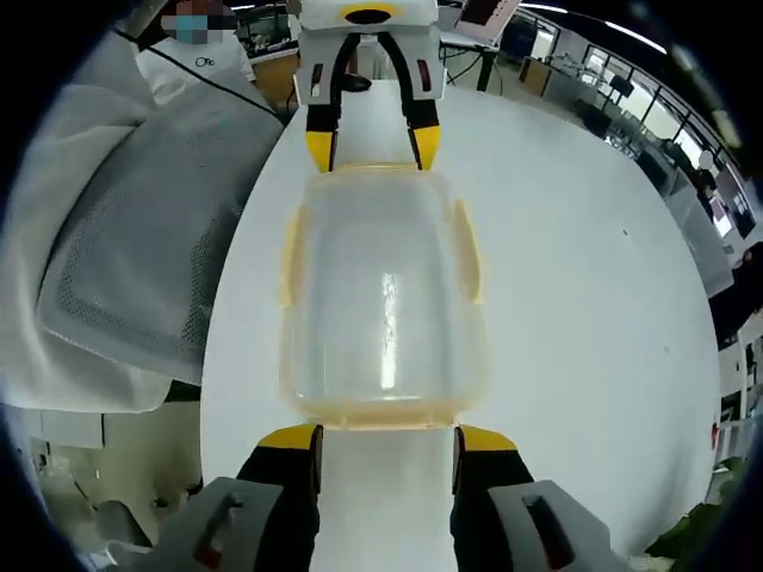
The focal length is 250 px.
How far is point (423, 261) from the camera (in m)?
0.225
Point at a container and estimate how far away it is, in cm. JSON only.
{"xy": [383, 336], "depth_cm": 19.8}
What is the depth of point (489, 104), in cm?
40.8
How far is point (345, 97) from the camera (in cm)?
38.7
